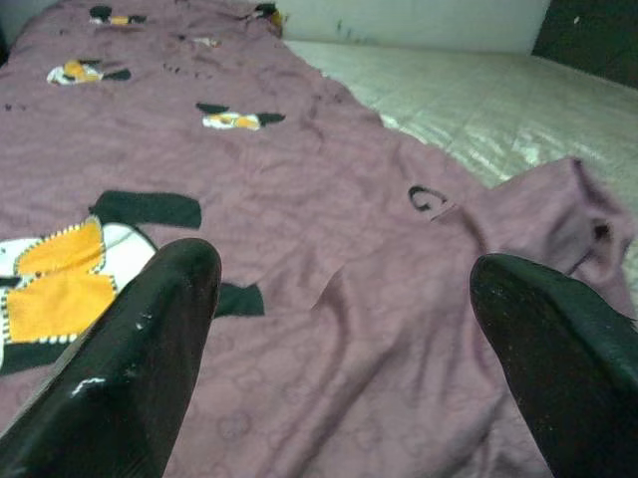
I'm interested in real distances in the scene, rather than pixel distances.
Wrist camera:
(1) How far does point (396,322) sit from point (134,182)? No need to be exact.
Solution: 0.34 meters
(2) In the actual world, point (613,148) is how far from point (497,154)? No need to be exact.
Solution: 0.29 meters
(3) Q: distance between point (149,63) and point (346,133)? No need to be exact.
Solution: 0.47 meters
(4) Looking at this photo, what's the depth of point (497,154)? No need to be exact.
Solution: 0.69 meters
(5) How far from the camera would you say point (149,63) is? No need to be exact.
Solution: 0.81 meters
